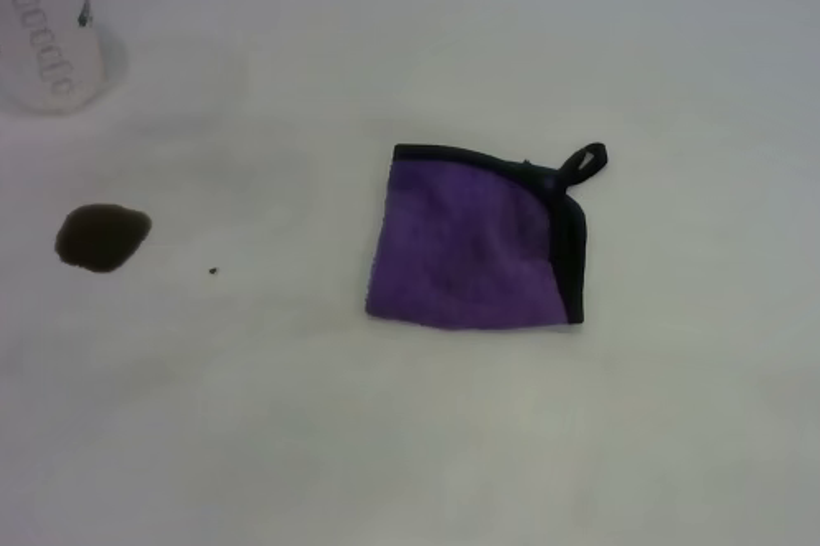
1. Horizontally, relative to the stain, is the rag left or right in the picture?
right
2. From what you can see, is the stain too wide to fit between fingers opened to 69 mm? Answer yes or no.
no
